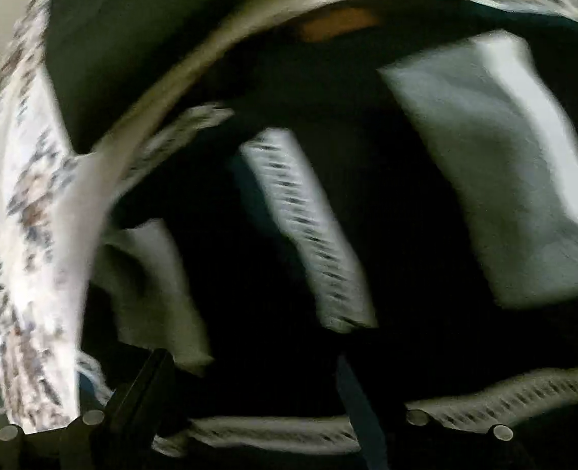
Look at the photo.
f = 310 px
### If I'm looking through this camera, how far away is point (303, 24)?
a) 281 millimeters
b) 143 millimeters
c) 1084 millimeters
d) 552 millimeters
b)

### What is the distance between the camera and point (413, 94)?
a) 287 millimeters
b) 117 millimeters
c) 183 millimeters
d) 451 millimeters
b)

### Compute the depth of point (496, 176) in camera coordinates.
a) 49 millimeters
b) 204 millimeters
c) 100 millimeters
c)

### Depth-wise, which is further back, point (196, 44) or point (488, 255)?
a) point (196, 44)
b) point (488, 255)
a)

### Please give distance of point (319, 101) from point (303, 24).
a) 53 millimeters
b) 30 millimeters
a)

